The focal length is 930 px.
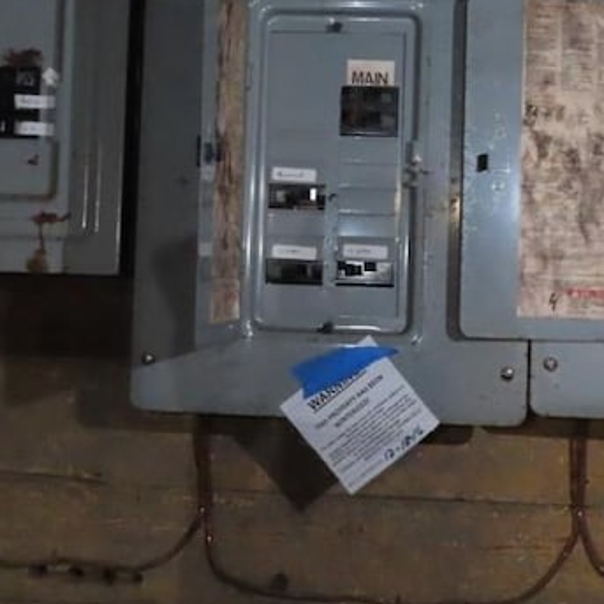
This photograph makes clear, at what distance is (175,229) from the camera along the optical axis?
1.17m

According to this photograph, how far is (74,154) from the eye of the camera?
3.87 ft

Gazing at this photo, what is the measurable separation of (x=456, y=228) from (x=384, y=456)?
0.30m

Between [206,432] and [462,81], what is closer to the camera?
[462,81]

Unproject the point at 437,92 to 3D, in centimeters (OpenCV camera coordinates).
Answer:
(17, -26, 113)

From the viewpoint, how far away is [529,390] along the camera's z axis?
1148 millimetres

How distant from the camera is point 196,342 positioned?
1.11m

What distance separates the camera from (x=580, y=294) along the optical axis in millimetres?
1120

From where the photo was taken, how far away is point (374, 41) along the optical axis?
1.15 meters

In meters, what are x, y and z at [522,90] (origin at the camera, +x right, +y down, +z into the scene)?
(0.27, -0.26, 1.11)

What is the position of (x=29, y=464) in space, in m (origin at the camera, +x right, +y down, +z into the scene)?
(-0.40, 0.23, 1.40)

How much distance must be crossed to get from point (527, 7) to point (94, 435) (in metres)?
0.84

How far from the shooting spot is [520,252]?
112cm

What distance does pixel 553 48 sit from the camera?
1.11 m

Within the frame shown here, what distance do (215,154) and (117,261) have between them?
227 millimetres

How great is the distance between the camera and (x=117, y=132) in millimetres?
1193

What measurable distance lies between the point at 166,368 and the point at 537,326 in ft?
1.51

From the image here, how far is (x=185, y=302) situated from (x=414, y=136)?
0.35 m

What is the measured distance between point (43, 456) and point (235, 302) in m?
0.44

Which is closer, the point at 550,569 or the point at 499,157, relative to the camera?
the point at 499,157
